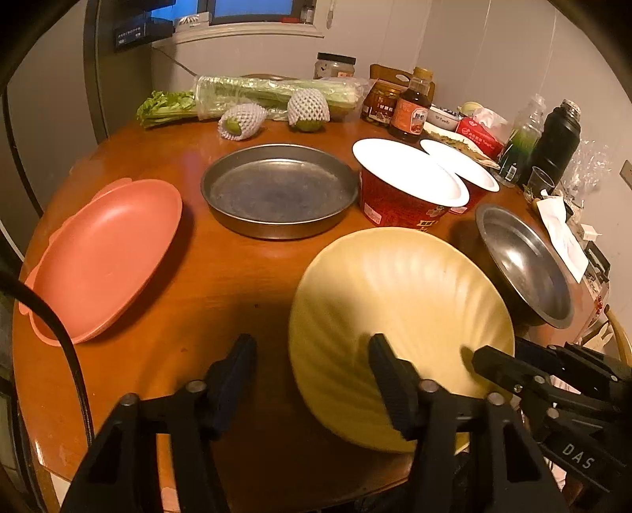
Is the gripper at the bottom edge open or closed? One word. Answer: Open
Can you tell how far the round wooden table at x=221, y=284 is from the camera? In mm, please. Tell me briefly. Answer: The round wooden table at x=221, y=284 sits about 149 millimeters away.
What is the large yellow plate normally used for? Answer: Serving food
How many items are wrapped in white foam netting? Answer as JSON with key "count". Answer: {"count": 2}
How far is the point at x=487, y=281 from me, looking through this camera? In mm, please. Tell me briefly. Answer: 145 millimeters or so.
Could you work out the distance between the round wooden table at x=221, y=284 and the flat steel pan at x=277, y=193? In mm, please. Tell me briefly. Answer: About 104 millimeters apart.
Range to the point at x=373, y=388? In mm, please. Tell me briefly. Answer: Depth: 114 millimeters.
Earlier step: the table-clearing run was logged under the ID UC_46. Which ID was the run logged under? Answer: UC_46
